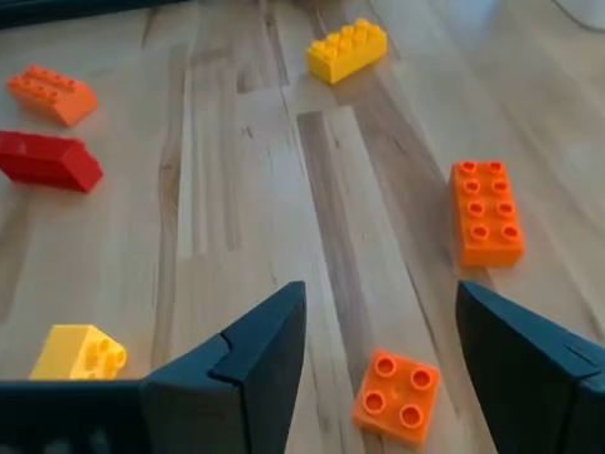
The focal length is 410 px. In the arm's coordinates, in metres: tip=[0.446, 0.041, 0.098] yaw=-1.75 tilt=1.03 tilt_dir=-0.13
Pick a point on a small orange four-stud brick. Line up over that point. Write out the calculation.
Small orange four-stud brick: pixel (396, 396)
Going straight down, the gripper lands at: (386, 393)
Gap right in the image ≈ 0.004 m
Gap up in the image ≈ -0.001 m
Image right, in the arm's axes = (cos(yaw), sin(yaw)) = (cos(-1.75), sin(-1.75)) = (-0.178, -0.984)
Image up, in the arm's axes = (-sin(yaw), cos(yaw)) = (0.984, -0.178)
Move = gap right * image right + gap up * image up = 0.004 * (-0.178, -0.984) + (-0.001) * (0.984, -0.178) = (-0.002, -0.004) m
Target = tip + move = (0.446, 0.041) + (-0.002, -0.004) = (0.444, 0.037) m
Length of the move = sqrt((-0.002)^2 + (-0.004)^2) = 0.004 m
Lined up to begin with (within 0.02 m)? 0.004 < 0.02, so yes
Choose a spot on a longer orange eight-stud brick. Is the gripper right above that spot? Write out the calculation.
Longer orange eight-stud brick: pixel (488, 211)
Going straight down, the gripper lands at: (386, 393)
Gap right in the image ≈ 0.063 m
Gap up in the image ≈ 0.098 m
Image right, in the arm's axes = (cos(yaw), sin(yaw)) = (cos(-1.75), sin(-1.75)) = (-0.178, -0.984)
Image up, in the arm's axes = (-sin(yaw), cos(yaw)) = (0.984, -0.178)
Move = gap right * image right + gap up * image up = 0.063 * (-0.178, -0.984) + 0.098 * (0.984, -0.178) = (0.085, -0.079) m
Target = tip + move = (0.446, 0.041) + (0.085, -0.079) = (0.531, -0.038) m
Length of the move = sqrt(0.085^2 + (-0.079)^2) = 0.116 m
Lined up (within 0.02 m)? 0.116 >= 0.02, so no
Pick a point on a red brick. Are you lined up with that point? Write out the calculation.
Red brick: pixel (42, 160)
Going straight down, the gripper lands at: (386, 393)
Gap right in the image ≈ -0.211 m
Gap up in the image ≈ 0.140 m
Image right, in the arm's axes = (cos(yaw), sin(yaw)) = (cos(-1.75), sin(-1.75)) = (-0.178, -0.984)
Image up, in the arm's axes = (-sin(yaw), cos(yaw)) = (0.984, -0.178)
Move = gap right * image right + gap up * image up = -0.211 * (-0.178, -0.984) + 0.140 * (0.984, -0.178) = (0.175, 0.183) m
Target = tip + move = (0.446, 0.041) + (0.175, 0.183) = (0.621, 0.224) m
Length of the move = sqrt(0.175^2 + 0.183^2) = 0.253 m
Lined up (within 0.02 m)? 0.253 >= 0.02, so no
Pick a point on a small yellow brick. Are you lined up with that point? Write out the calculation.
Small yellow brick: pixel (80, 351)
Going straight down, the gripper lands at: (386, 393)
Gap right in the image ≈ -0.136 m
Gap up in the image ≈ 0.016 m
Image right, in the arm's axes = (cos(yaw), sin(yaw)) = (cos(-1.75), sin(-1.75)) = (-0.178, -0.984)
Image up, in the arm's axes = (-sin(yaw), cos(yaw)) = (0.984, -0.178)
Move = gap right * image right + gap up * image up = -0.136 * (-0.178, -0.984) + 0.016 * (0.984, -0.178) = (0.040, 0.131) m
Target = tip + move = (0.446, 0.041) + (0.040, 0.131) = (0.486, 0.172) m
Length of the move = sqrt(0.040^2 + 0.131^2) = 0.137 m
Lined up (within 0.02 m)? 0.137 >= 0.02, so no
